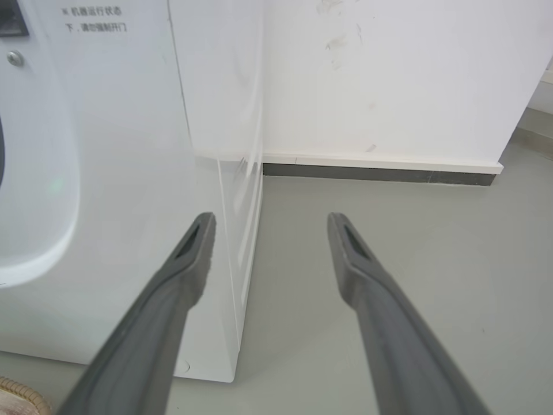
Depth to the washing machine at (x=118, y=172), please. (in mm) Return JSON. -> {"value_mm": 177}
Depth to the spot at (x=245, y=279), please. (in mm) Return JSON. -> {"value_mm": 473}
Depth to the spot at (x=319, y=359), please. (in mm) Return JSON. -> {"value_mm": 470}
